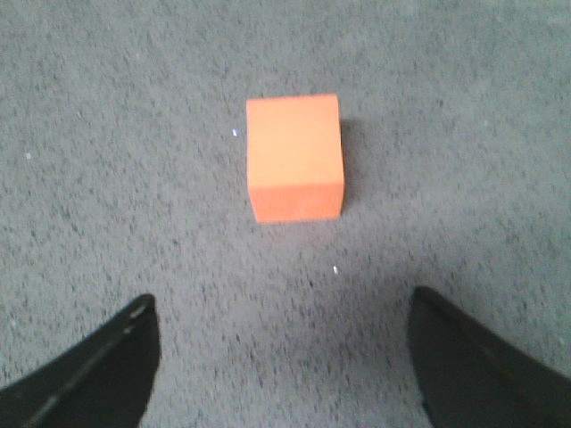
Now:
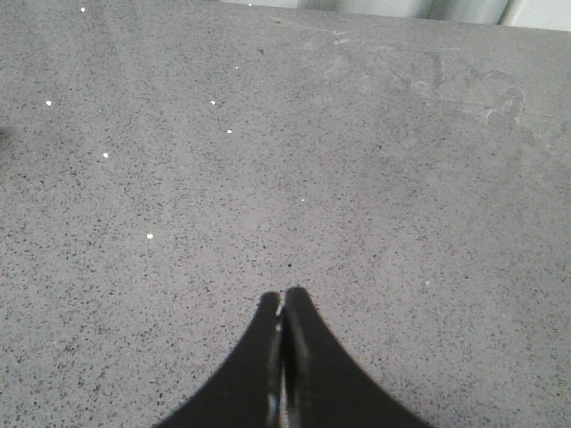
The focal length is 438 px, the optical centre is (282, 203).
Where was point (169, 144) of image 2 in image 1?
[171, 151]
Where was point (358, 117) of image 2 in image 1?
[405, 62]
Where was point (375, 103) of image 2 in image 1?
[425, 35]
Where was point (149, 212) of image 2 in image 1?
[165, 256]
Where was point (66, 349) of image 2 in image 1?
out of view
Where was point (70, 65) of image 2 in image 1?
[29, 55]
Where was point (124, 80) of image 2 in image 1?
[99, 65]
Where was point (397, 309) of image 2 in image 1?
hidden
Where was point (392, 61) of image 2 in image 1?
out of view
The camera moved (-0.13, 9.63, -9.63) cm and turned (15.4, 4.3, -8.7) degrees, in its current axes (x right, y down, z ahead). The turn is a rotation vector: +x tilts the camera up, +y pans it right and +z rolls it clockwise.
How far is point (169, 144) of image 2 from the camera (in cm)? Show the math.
In image 1: (171, 151)
Lens distortion: small
Corrected for the turn = (171, 151) rotated by (-15.4, -4.3, 8.7) degrees = (136, 250)
Shift in y = 250 - 144 = 106 px
Pixels from centre = 250 - 203 = 47 px
Depth = (focal length · move down - pixels from centre · move ahead) / shift = (438 · 9.63 - 47 · (-9.63)) / 106 = (4217.94 - (-452.61)) / 106 = 4670.55 / 106 = 44.1 cm
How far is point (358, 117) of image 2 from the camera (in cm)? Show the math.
In image 1: (405, 62)
Lens distortion: small
Corrected for the turn = (405, 62) rotated by (-15.4, -4.3, 8.7) degrees = (376, 202)
Shift in y = 202 - 117 = 85 px
Pixels from centre = 202 - 203 = -1 px
Depth = (focal length · move down - pixels from centre · move ahead) / shift = (438 · 9.63 - (-1) · (-9.63)) / 85 = (4217.94 - 9.63) / 85 = 4208.31 / 85 = 49.5 cm
